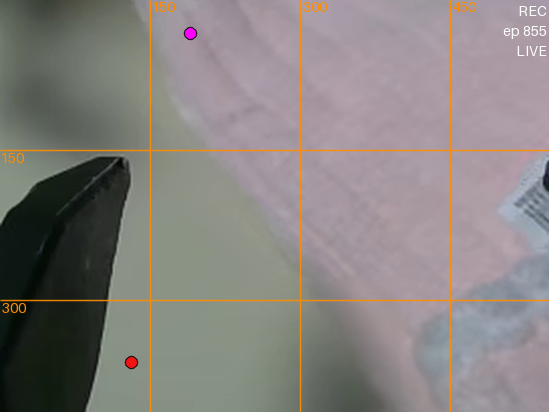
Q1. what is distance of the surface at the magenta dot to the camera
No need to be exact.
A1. 23 cm.

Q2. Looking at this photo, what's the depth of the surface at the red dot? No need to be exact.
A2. 18 cm.

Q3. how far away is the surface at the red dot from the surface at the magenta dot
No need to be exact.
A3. 10 cm.

